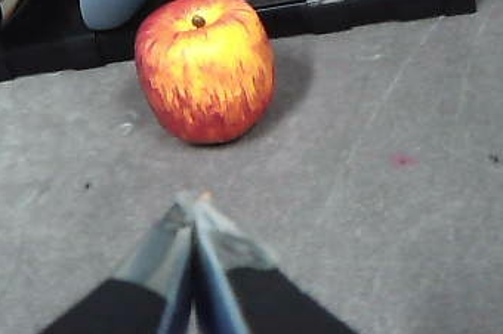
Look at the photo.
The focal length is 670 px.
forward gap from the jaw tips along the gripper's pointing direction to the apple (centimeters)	18
